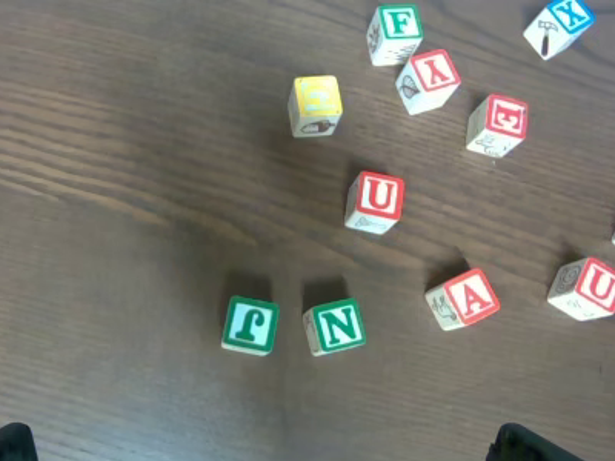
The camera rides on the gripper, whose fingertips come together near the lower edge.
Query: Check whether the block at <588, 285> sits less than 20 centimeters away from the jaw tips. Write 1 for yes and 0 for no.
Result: 0
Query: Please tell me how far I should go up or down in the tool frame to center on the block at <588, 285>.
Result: 7.8 centimeters down
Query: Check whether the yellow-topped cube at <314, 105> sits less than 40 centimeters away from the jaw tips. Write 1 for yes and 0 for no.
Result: 1
